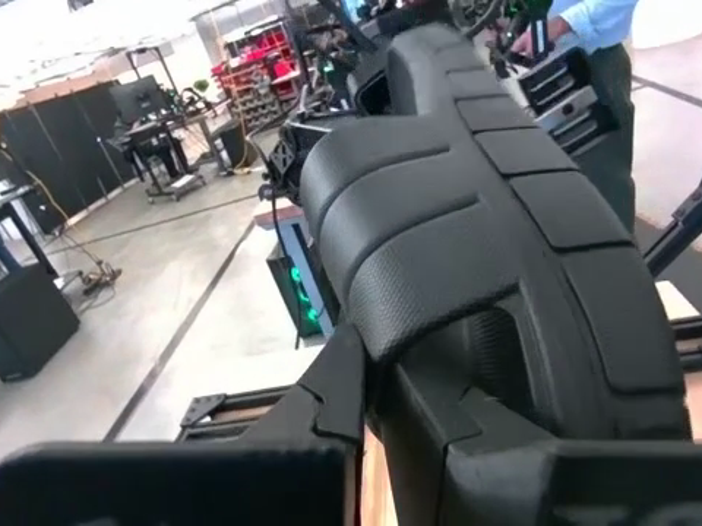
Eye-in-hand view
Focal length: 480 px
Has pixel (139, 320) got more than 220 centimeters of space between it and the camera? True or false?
True
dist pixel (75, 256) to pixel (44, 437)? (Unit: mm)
They're about 2718 millimeters apart.
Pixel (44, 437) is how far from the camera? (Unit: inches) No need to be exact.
That's 99 inches.
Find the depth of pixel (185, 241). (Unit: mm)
Looks like 4761 millimeters.
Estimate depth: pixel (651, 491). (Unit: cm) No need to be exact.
Somewhere near 4 centimeters.
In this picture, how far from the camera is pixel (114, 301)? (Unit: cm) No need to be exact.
Looks like 397 centimeters.
